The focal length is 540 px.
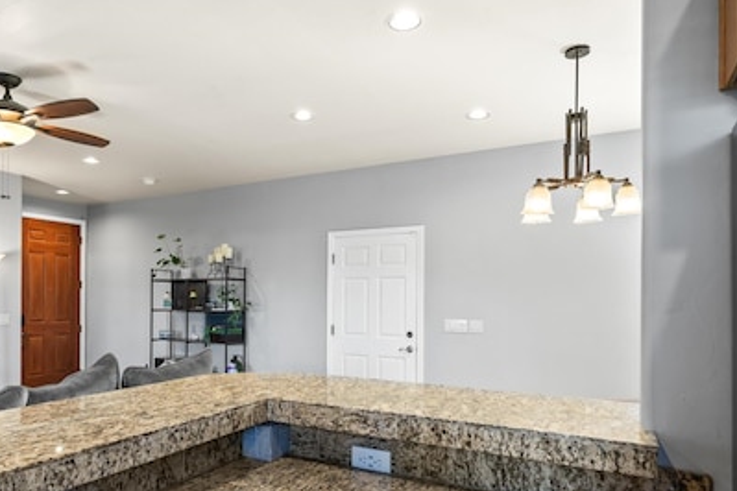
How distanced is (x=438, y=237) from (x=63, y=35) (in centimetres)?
332

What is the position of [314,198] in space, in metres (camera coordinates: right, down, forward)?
(-0.57, -0.48, 5.60)

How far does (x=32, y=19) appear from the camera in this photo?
2.44 metres

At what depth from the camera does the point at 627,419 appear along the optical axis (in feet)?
3.99

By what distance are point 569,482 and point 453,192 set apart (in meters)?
3.98

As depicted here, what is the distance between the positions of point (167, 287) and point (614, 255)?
16.0 feet

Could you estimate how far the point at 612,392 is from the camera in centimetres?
425

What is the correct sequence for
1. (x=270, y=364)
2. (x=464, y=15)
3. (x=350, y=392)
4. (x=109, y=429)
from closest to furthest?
(x=109, y=429)
(x=350, y=392)
(x=464, y=15)
(x=270, y=364)

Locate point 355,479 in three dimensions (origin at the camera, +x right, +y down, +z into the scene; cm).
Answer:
(-3, 55, 122)

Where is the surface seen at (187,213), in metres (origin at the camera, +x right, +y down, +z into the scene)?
(-2.18, -0.38, 6.34)

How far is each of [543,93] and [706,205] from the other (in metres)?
2.60

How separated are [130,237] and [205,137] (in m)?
3.11

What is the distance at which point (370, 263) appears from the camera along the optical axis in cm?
525

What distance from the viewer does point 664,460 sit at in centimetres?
105

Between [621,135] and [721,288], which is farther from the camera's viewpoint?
[621,135]

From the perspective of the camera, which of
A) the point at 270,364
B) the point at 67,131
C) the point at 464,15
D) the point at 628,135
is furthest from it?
the point at 270,364

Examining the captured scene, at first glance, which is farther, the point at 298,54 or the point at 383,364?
the point at 383,364

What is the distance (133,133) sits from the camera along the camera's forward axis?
415 cm

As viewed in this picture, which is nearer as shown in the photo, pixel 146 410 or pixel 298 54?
pixel 146 410

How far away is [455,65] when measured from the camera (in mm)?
3080

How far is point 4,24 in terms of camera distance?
2471 millimetres

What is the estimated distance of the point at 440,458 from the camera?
1.21 m

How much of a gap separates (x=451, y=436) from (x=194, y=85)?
9.23ft
